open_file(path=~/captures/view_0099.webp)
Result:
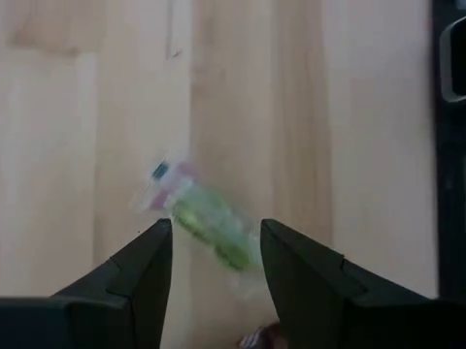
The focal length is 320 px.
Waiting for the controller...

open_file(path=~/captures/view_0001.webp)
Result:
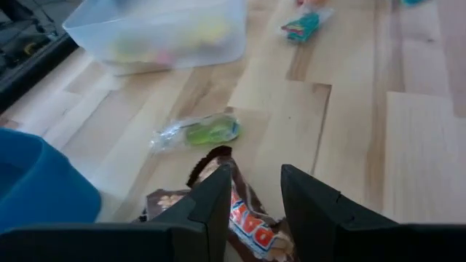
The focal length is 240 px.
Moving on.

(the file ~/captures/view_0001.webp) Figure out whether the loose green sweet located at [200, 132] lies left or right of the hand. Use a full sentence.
To reach the loose green sweet located at [200, 132], the hand has to go left.
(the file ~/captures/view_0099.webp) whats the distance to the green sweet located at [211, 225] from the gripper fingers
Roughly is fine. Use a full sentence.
The green sweet located at [211, 225] lies roughly 5 centimeters from the fingertips.
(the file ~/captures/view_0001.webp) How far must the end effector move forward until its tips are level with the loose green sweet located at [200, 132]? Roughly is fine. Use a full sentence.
Looking down the gripper's axis, the fingertips are behind the loose green sweet located at [200, 132] by 9 centimeters.
